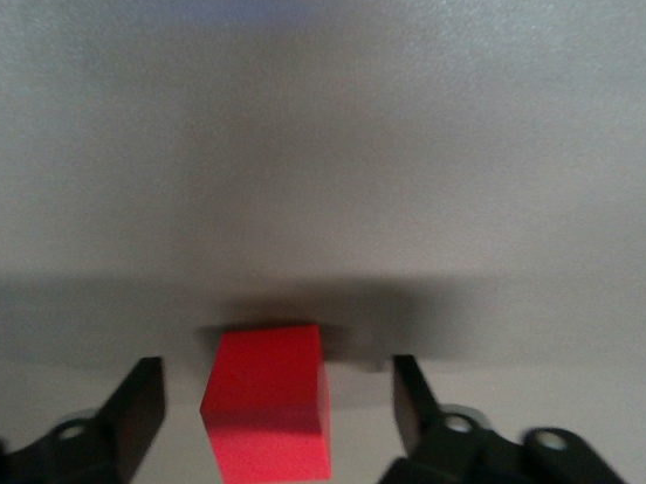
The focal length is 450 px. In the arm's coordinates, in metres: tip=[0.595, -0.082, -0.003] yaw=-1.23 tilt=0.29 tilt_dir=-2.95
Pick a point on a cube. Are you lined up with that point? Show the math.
Cube: at (268, 400)
Spot straight below the gripper: (278, 370)
Error right in the image ≈ 0.001 m
Error up in the image ≈ 0.019 m, after correcting for the viewing angle (in raw pixels, the point is below the landing spot)
Image right, in the arm's axes = (cos(yaw), sin(yaw)) = (cos(-1.23), sin(-1.23)) = (0.334, -0.942)
Image up, in the arm's axes = (-sin(yaw), cos(yaw)) = (0.942, 0.334)
Move = error right × image right + error up × image up = 0.001 × (0.334, -0.942) + 0.019 × (0.942, 0.334) = (0.018, 0.005) m
Goal = tip + move = (0.595, -0.082) + (0.018, 0.005) = (0.613, -0.077) m
Length of the move = √(0.018² + 0.005²) = 0.019 m
Lined up (within 0.02 m)? 0.019 < 0.02, so yes
